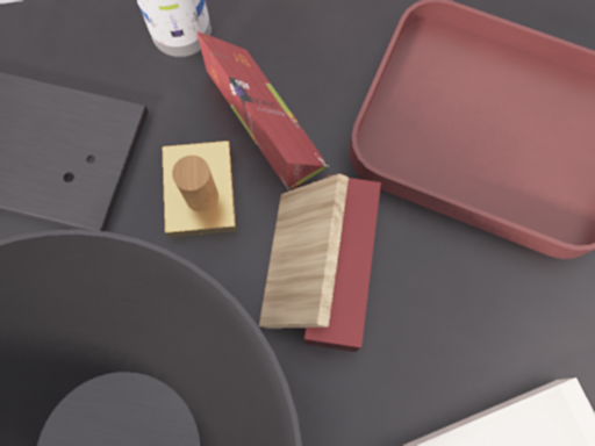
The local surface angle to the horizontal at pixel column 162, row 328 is 57 degrees.
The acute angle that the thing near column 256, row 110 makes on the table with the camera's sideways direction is 57 degrees.
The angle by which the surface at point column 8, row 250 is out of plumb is 13 degrees.
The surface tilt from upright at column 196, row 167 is 90 degrees.
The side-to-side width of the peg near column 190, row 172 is 2.6cm.
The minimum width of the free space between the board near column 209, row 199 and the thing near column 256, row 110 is 1.9cm.
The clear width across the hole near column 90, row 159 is 0.7cm.
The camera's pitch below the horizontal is 73 degrees.
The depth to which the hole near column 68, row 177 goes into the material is 0.6cm.
